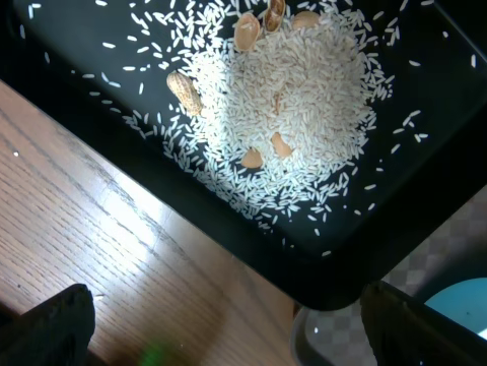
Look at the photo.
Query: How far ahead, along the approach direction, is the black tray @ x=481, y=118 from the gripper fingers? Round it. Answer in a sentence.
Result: The axial distance from the jaws to the black tray @ x=481, y=118 is 12 centimeters.
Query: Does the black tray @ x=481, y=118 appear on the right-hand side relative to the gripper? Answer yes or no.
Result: yes
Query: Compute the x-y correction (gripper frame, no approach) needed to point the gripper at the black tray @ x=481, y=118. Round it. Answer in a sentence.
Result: To center the black tray @ x=481, y=118 on the tool axis, the gripper moves 15 centimeters to the right and 2 centimeters up.
